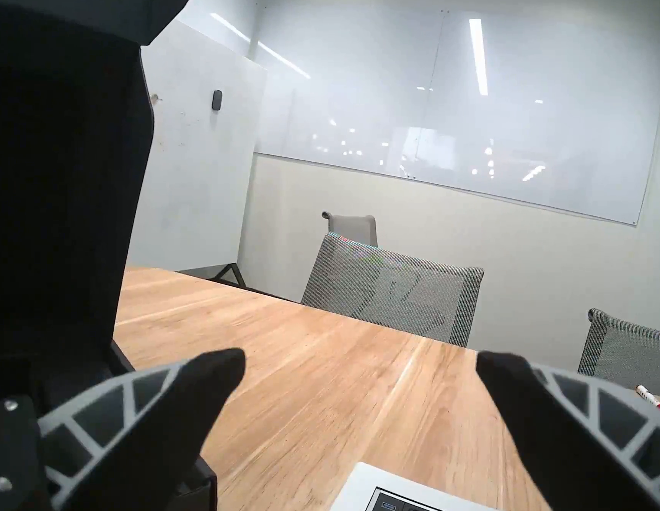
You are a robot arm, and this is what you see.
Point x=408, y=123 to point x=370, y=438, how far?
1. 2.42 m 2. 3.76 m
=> 1
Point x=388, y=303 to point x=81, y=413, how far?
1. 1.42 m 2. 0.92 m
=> 2
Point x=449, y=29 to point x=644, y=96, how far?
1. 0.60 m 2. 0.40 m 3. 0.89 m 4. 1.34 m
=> 4
